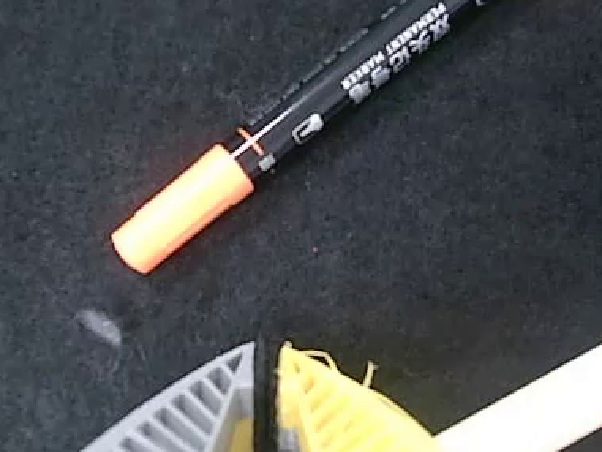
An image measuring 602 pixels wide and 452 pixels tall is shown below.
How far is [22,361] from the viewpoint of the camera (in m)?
0.136

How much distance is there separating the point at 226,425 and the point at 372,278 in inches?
1.80

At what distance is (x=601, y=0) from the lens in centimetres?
14.8

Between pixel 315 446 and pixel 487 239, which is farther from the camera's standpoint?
pixel 487 239

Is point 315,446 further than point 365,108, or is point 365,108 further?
point 365,108

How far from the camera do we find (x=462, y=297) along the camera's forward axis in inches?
5.58

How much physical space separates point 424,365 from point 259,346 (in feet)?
0.106

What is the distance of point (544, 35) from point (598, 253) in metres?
0.045

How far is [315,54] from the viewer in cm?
14.3

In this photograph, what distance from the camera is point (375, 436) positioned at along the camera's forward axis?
10.4 cm

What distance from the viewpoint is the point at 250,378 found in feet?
0.388

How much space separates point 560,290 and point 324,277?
4.7 centimetres

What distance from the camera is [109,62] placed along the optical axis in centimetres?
14.0

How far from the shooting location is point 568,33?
0.481 ft

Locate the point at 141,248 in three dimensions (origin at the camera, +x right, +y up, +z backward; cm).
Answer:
(-3.0, -0.4, -13.4)

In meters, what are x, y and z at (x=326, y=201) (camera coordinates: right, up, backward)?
(0.005, 0.005, -0.141)

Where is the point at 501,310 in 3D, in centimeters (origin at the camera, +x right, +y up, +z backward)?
(4.0, -1.7, -14.2)

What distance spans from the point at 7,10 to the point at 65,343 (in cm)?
6.5

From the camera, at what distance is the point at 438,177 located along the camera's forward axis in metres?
0.143

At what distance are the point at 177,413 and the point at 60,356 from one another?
1.51 inches
